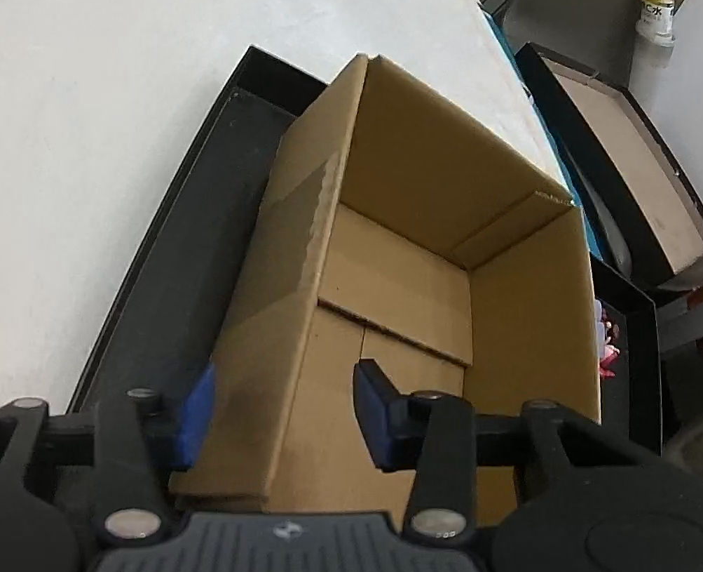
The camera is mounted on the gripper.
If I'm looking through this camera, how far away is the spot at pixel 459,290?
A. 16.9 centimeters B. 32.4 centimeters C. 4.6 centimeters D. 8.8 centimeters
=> B
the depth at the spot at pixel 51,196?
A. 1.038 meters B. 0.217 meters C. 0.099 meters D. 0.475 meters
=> B
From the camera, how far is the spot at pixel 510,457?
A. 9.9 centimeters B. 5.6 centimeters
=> A
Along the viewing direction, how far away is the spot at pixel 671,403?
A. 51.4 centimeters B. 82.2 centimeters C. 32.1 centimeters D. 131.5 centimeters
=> B
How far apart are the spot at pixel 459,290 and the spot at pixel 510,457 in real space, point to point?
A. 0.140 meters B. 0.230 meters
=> B
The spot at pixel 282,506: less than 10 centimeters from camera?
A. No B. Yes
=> A
